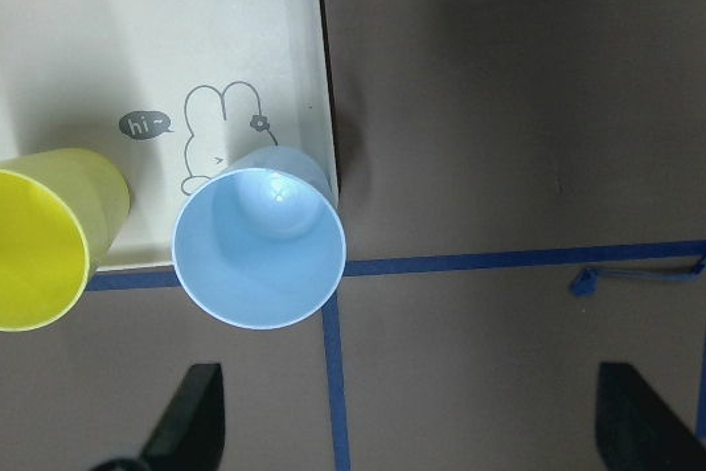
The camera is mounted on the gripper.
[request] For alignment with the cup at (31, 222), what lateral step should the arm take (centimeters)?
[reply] left: 19.1 centimeters
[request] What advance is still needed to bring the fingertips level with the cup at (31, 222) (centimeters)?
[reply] 16.2 centimeters
